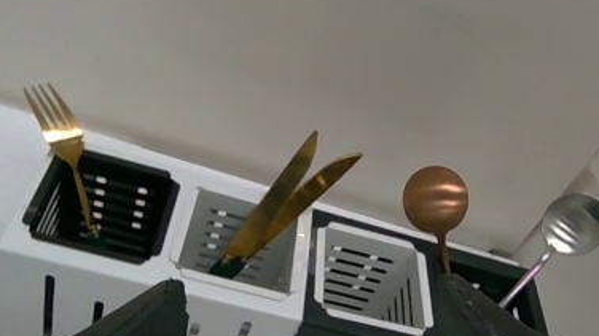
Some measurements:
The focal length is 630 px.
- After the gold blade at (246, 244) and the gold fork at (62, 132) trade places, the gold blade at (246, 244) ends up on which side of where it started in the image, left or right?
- left
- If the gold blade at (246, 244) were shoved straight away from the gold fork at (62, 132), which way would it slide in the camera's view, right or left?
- right
